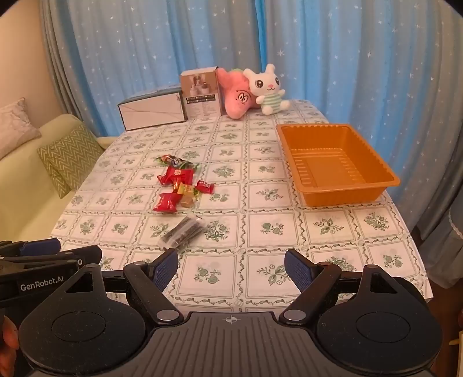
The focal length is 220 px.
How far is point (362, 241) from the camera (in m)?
0.315
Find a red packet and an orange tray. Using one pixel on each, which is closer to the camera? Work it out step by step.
Red packet: at (167, 203), depth ≈ 40.5 cm
Orange tray: at (335, 166), depth ≈ 47.4 cm
Depths: 40.5 < 47.4
Answer: red packet
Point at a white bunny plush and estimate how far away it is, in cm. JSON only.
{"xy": [264, 85], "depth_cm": 66.7}
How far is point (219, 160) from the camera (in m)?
0.542
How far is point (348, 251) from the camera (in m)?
0.306
